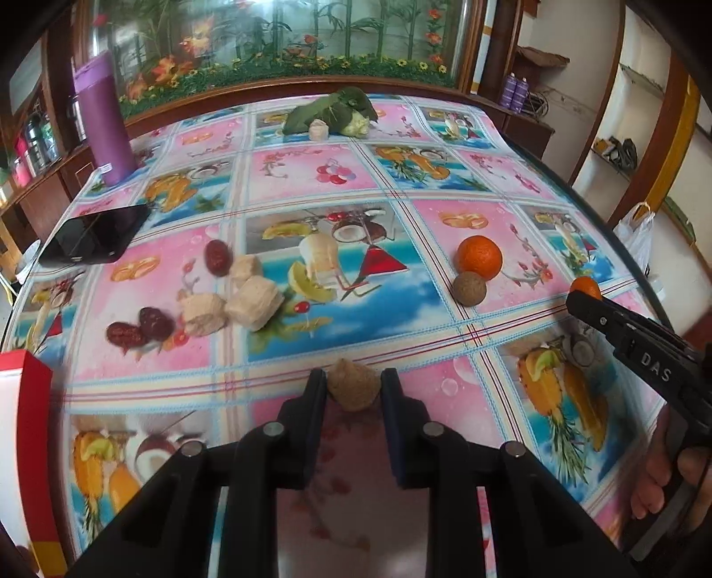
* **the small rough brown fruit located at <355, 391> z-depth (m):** 0.113
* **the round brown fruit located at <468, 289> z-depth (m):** 0.159
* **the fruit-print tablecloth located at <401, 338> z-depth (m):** 0.153
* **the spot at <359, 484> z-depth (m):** 0.106
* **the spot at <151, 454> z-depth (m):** 0.099
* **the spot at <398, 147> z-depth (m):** 0.321
